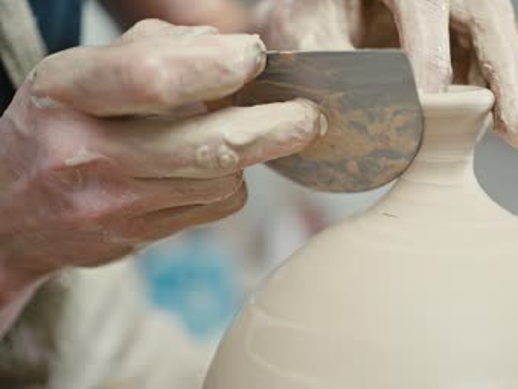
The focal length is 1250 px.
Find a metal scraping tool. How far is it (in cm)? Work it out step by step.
Position in the image: (349, 113)
Endpoints: (265, 67), (415, 154)
Apparent size = sqrt((415 - 265)^2 + (154 - 67)^2) = 173 px
True size ≈ 5.8 cm
Depth = focal length * true size / apparent size = 1250 * 5.8 / 173 = 41.9 cm
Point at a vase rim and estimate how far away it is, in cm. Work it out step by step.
Position in the image: (460, 98)
Endpoints: (421, 99), (494, 98)
Apparent size = sqrt((494 - 421)^2 + (99 - 98)^2) = 73 px
True size ≈ 2.4 cm
Depth = focal length * true size / apparent size = 1250 * 2.4 / 73 = 41.1 cm
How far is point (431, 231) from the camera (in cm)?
41.6
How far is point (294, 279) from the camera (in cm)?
42.6
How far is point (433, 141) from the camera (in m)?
0.427
